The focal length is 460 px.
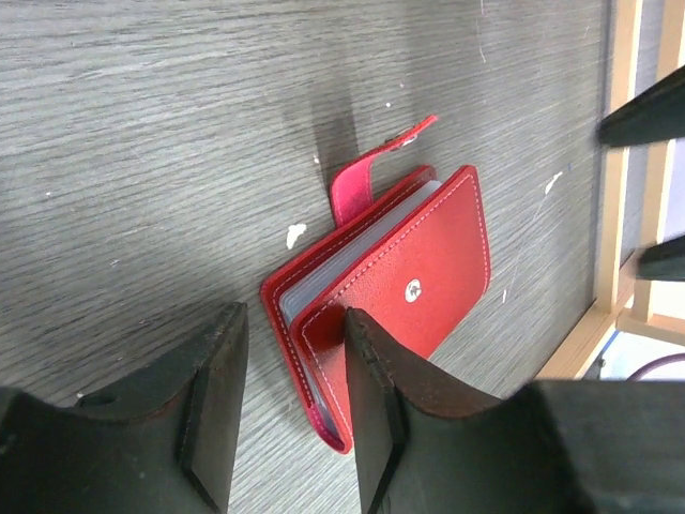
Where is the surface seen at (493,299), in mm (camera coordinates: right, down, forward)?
(91, 26, 290)

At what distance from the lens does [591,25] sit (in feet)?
1.076

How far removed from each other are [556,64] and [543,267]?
0.439 ft

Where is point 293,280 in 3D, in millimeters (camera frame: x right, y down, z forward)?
(-17, 8, 159)

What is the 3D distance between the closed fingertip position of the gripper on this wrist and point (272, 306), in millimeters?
10

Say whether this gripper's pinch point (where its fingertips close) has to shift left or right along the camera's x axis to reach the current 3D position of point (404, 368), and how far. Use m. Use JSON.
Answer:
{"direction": "right", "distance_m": 0.028}

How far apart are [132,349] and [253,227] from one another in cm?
5.2

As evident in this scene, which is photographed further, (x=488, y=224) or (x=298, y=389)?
(x=488, y=224)

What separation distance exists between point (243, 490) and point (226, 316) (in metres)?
0.079

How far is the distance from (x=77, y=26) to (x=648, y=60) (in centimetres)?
40.4

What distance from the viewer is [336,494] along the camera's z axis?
0.207 m

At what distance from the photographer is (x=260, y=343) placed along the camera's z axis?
15.9 cm

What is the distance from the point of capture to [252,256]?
15.0cm

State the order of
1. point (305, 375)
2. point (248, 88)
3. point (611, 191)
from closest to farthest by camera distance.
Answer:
point (248, 88) → point (305, 375) → point (611, 191)

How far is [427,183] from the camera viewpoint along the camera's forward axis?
0.649ft

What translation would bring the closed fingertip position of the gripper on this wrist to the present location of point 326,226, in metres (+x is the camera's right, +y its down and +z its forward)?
(0.010, -0.030, 0.025)

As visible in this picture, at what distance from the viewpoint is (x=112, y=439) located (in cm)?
4.5

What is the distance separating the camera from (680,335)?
0.396 m

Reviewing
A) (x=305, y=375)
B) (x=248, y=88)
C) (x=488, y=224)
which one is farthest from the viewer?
(x=488, y=224)

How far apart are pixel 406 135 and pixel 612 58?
265 mm

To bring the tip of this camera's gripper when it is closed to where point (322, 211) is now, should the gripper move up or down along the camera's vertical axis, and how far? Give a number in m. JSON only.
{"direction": "up", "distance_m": 0.035}

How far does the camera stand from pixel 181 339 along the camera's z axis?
0.135 m

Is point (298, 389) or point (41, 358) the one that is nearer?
point (41, 358)

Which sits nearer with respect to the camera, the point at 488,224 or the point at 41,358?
the point at 41,358

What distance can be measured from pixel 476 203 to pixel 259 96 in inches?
4.01

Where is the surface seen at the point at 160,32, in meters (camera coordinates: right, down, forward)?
(-0.047, -0.058, 0.116)

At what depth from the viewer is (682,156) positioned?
55.3 centimetres
